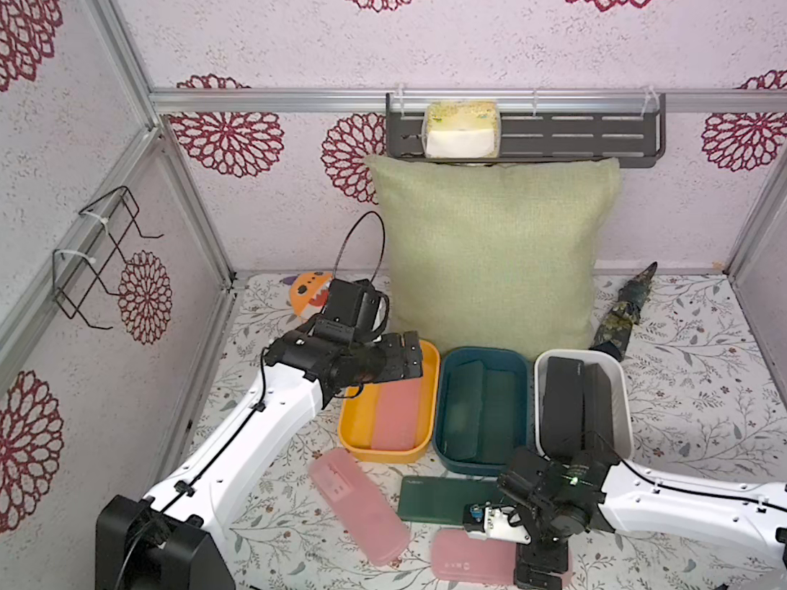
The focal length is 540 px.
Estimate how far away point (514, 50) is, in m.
0.902
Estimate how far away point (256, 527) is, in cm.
87.4
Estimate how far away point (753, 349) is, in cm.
110.6
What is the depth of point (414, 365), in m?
0.750
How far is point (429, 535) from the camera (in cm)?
86.0
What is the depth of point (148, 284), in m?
0.985
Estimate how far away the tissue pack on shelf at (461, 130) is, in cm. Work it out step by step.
Edges: (461, 99), (461, 160)
True size ≈ 10.8 cm
Apparent size = 160 − 99 = 61 px
Depth = focal length × true size / apparent size = 540 × 10.8 / 61 = 95.6 cm
